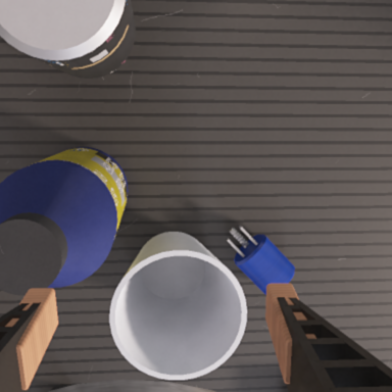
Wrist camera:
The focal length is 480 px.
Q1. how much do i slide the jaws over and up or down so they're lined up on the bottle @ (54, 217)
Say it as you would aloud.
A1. Five centimetres to the left; two centimetres up

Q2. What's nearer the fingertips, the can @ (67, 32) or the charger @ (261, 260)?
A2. The can

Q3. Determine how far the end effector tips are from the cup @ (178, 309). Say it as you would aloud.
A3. Nineteen centimetres

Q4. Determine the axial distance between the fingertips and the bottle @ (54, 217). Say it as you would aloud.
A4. Four centimetres

